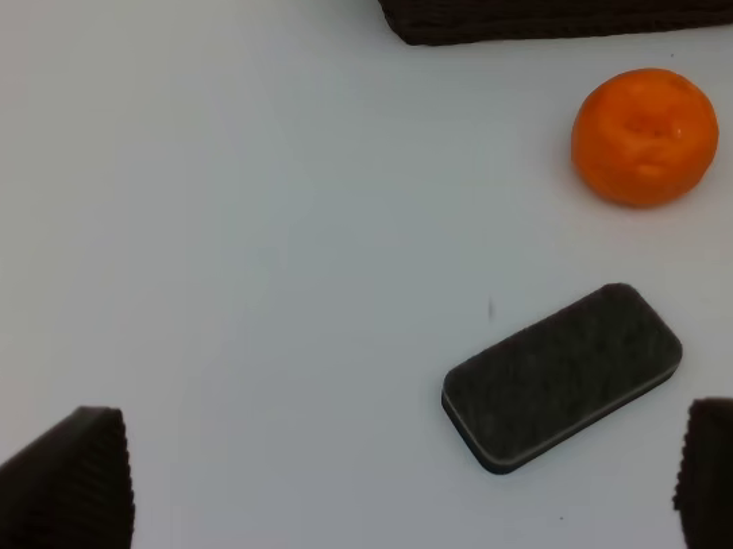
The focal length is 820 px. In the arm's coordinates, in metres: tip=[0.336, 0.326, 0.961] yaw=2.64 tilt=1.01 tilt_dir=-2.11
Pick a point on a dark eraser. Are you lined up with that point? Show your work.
Dark eraser: at (563, 374)
Spot straight below the gripper: below the picture
Gap right in the picture: about 0.095 m
Gap up in the picture: about 0.114 m
Picture right, in the arm's axes = (cos(yaw), sin(yaw)) = (cos(2.64), sin(2.64)) = (-0.877, 0.481)
Picture up, in the arm's axes = (-sin(yaw), cos(yaw)) = (-0.481, -0.877)
Move = gap right * picture right + gap up * picture up = 0.095 * (-0.877, 0.481) + 0.114 * (-0.481, -0.877) = (-0.138, -0.054) m
New position = tip + move = (0.336, 0.326) + (-0.138, -0.054) = (0.198, 0.272) m
Length of the move = sqrt((-0.138)^2 + (-0.054)^2) = 0.148 m
Lined up (within 0.02 m)? 0.148 >= 0.02, so no
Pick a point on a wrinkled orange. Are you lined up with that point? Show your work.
Wrinkled orange: at (644, 138)
Spot straight below the gripper: below the picture
Gap right in the picture: about 0.144 m
Gap up in the picture: about 0.230 m
Picture right, in the arm's axes = (cos(yaw), sin(yaw)) = (cos(2.64), sin(2.64)) = (-0.877, 0.481)
Picture up, in the arm's axes = (-sin(yaw), cos(yaw)) = (-0.481, -0.877)
Move = gap right * picture right + gap up * picture up = 0.144 * (-0.877, 0.481) + 0.230 * (-0.481, -0.877) = (-0.237, -0.132) m
New position = tip + move = (0.336, 0.326) + (-0.237, -0.132) = (0.099, 0.194) m
Length of the move = sqrt((-0.237)^2 + (-0.132)^2) = 0.271 m
Lined up (within 0.02 m)? 0.271 >= 0.02, so no
